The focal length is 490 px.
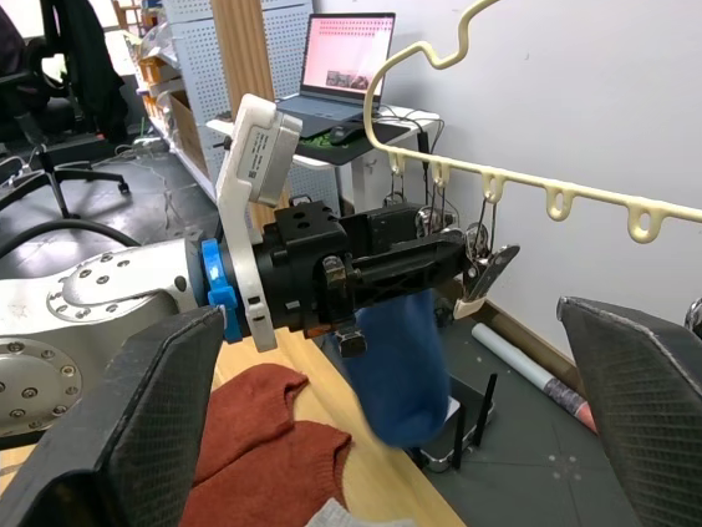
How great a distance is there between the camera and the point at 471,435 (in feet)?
3.68

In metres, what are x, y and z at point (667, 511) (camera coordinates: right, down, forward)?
(0.047, 0.037, 0.071)

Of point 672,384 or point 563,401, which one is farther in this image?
point 563,401

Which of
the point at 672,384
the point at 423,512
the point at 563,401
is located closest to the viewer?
the point at 672,384

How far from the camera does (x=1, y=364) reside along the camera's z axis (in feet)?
0.62

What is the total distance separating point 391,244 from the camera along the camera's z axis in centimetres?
24.5

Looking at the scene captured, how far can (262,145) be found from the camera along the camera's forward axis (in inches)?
8.03

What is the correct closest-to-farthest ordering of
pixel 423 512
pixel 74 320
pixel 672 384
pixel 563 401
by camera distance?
pixel 672 384, pixel 74 320, pixel 423 512, pixel 563 401

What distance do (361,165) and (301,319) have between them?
101.2 centimetres

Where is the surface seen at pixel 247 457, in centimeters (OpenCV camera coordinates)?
(-8.4, 15.6, 38.9)

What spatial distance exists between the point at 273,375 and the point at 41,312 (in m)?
0.29

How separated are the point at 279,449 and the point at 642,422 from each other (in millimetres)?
356

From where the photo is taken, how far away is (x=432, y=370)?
1.135 ft

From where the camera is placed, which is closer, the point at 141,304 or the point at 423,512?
the point at 141,304

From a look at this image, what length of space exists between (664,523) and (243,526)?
1.082ft

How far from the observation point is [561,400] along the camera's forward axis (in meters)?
1.20

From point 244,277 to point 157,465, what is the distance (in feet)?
0.48

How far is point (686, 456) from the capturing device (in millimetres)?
67

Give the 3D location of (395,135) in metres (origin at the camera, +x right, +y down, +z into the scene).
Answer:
(0.105, -0.303, 1.148)

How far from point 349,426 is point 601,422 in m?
0.35

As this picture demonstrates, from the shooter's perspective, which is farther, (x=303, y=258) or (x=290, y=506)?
(x=290, y=506)

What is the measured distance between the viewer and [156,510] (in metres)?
0.07

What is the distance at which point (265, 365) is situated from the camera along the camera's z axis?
48.2 centimetres
